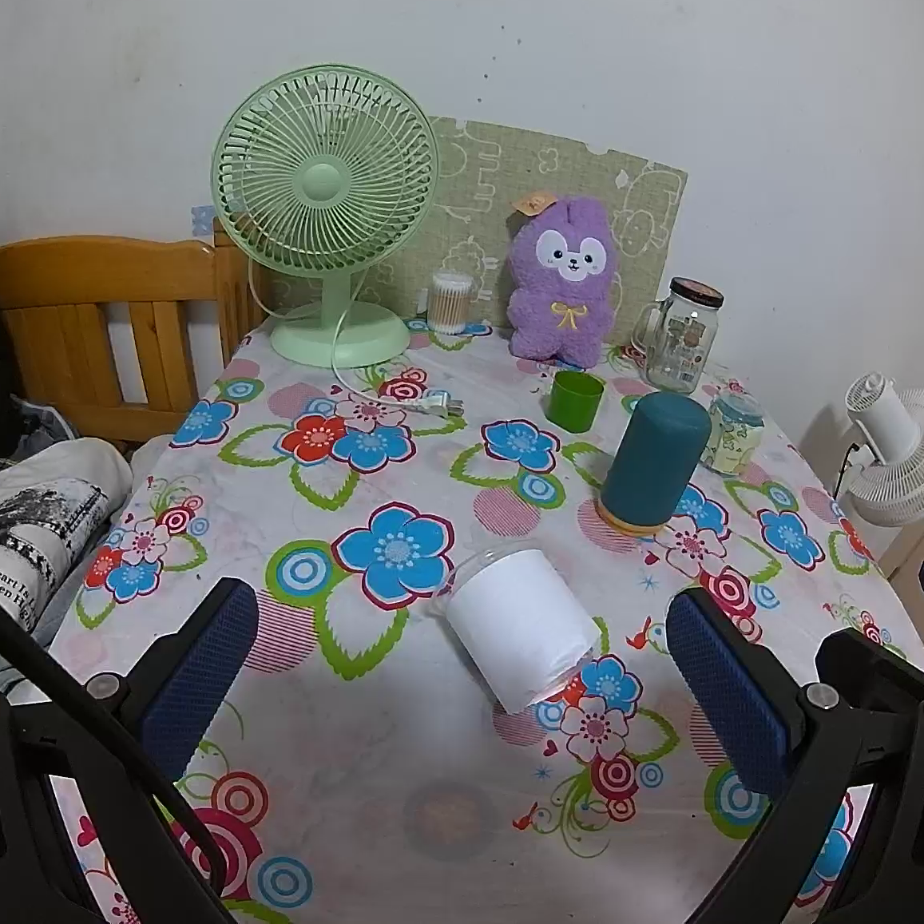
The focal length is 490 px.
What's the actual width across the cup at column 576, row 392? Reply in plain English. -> For the cup at column 576, row 392, the width is 4.9 centimeters.
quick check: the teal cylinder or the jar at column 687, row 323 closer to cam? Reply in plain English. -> In this photo, of the teal cylinder and the jar at column 687, row 323, the one closer to the camera is the teal cylinder.
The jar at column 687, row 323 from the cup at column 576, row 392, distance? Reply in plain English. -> The jar at column 687, row 323 and the cup at column 576, row 392 are 19.1 centimeters apart.
